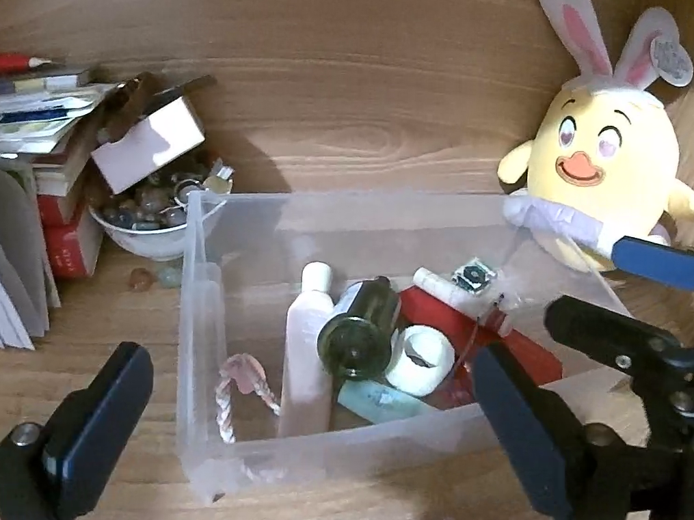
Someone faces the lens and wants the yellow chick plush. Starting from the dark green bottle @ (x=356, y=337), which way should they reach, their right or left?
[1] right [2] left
[2] left
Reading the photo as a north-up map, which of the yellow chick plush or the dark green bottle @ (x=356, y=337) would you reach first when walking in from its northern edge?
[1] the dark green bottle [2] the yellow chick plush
[2] the yellow chick plush
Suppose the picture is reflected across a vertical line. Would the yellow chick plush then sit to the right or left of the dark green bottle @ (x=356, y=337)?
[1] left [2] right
[1] left
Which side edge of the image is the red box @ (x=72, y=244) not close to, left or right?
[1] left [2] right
[2] right
